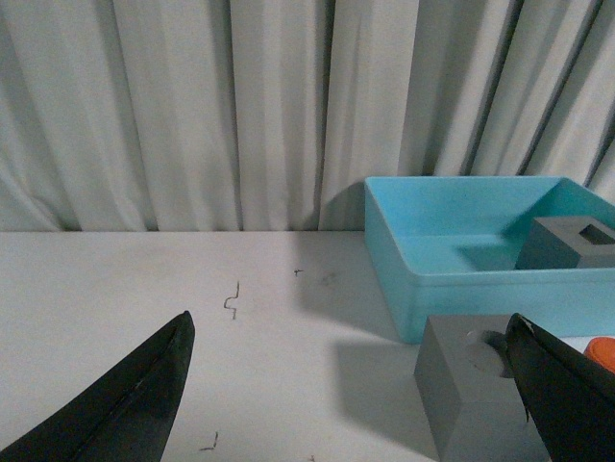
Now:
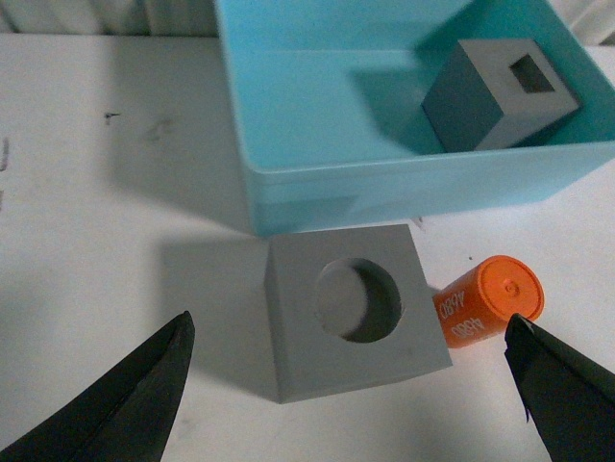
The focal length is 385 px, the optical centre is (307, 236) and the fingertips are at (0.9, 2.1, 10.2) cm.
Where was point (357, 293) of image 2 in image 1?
[495, 358]
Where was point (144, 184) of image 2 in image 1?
[322, 309]
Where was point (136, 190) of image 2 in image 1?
[317, 312]
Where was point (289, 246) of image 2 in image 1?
[442, 322]
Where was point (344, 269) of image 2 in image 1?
[482, 343]
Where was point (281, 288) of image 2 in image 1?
[441, 342]
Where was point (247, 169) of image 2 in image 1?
[410, 274]
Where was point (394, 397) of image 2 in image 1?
out of view
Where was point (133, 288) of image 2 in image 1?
[319, 370]
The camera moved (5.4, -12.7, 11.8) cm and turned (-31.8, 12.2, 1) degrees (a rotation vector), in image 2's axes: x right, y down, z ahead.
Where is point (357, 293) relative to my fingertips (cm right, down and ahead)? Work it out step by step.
In image 1: (495, 358)
Lens distortion: small
Without the rotation = (495, 358) rotated by (31.8, -12.2, -1) degrees = (399, 134)
Shift in y = 134 − 293 = -159 px
Pixels from centre = 134 − 236 = -102 px
Depth = (focal length × move down − pixels from centre × move ahead) / shift = (385 × (-12.7) − (-102) × 11.8) / (-159) = (-4889.5 − (-1203.6)) / (-159) = -3685.9 / (-159) = 23.2 cm
Right of the camera = (x − centre x) × depth / focal length = (357 − 307) × 23.2 / 385 = 3.0 cm
Down from the camera = (y − centre y) × depth / focal length = (293 − 236) × 23.2 / 385 = 3.4 cm
From the fingertips = (right, down, depth) − fingertips = (3.0, 3.4, 23.2) − (0.9, 2.1, 10.2) = (2.1, 1.3, 13.0) cm
Would the fingertips close on that exact spot? no
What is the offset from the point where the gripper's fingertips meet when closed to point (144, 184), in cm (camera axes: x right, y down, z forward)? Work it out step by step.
In image 1: (322, 309)
Lens distortion: small
Without the rotation = (322, 309) rotated by (31.8, -12.2, -1) degrees = (235, 87)
Shift in y = 87 − 184 = -97 px
Pixels from centre = 87 − 236 = -149 px
Depth = (focal length × move down − pixels from centre × move ahead) / shift = (385 × (-12.7) − (-149) × 11.8) / (-97) = (-4889.5 − (-1758.2)) / (-97) = -3131.3 / (-97) = 32.3 cm
Right of the camera = (x − centre x) × depth / focal length = (144 − 307) × 32.3 / 385 = -13.7 cm
Down from the camera = (y − centre y) × depth / focal length = (184 − 236) × 32.3 / 385 = -4.4 cm
From the fingertips = (right, down, depth) − fingertips = (-13.7, -4.4, 32.3) − (0.9, 2.1, 10.2) = (-14.6, -6.5, 22.1) cm
Would the fingertips close on that exact spot? no
